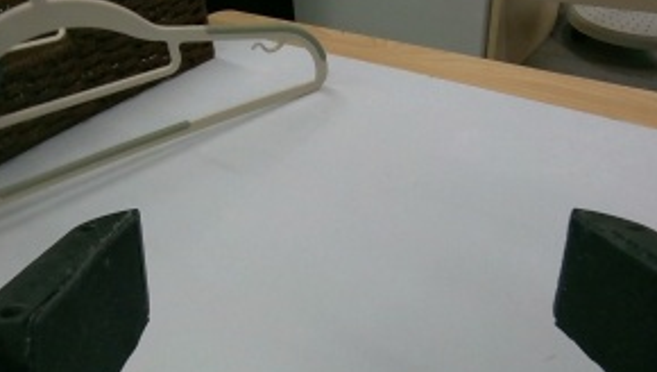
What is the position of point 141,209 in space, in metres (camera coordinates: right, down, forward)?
(-0.131, 0.017, 0.340)

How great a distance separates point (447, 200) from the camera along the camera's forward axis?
1.045 feet

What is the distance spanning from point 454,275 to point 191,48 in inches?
14.83

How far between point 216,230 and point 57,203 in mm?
136

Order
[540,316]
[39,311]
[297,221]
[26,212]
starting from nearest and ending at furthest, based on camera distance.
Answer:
1. [39,311]
2. [540,316]
3. [297,221]
4. [26,212]

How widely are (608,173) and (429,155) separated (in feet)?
0.375

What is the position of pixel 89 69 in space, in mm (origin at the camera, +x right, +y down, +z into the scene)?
(-216, -106, 438)

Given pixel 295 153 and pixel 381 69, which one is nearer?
pixel 295 153

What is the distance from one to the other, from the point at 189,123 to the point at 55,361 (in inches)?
14.22

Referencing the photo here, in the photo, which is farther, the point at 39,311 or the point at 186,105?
the point at 186,105

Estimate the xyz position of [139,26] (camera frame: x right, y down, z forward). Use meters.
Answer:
(-0.134, -0.113, 0.346)

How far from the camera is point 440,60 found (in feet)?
1.721

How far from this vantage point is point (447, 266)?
10.84 inches

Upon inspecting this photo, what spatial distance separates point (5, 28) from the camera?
28.4 centimetres

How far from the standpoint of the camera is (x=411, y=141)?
375 millimetres

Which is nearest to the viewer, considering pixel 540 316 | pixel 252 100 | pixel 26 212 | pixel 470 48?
pixel 540 316

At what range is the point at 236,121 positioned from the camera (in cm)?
42.5

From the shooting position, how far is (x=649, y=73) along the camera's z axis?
1617mm

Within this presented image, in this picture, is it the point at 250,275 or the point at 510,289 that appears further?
the point at 250,275

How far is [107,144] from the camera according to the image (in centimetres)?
41.7

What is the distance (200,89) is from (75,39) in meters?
0.116

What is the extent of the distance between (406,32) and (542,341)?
1.501 m

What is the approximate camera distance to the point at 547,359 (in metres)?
0.225
